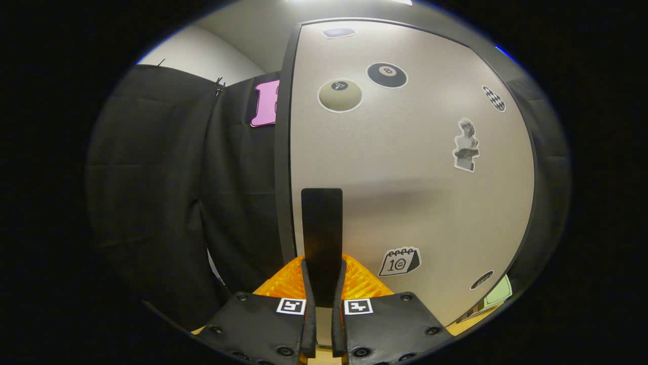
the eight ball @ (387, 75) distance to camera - 120 millimetres.
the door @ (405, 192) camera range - 127 millimetres.
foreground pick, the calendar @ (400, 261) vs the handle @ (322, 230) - The handle.
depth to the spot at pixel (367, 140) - 129 millimetres.
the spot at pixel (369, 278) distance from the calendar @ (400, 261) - 65 millimetres.
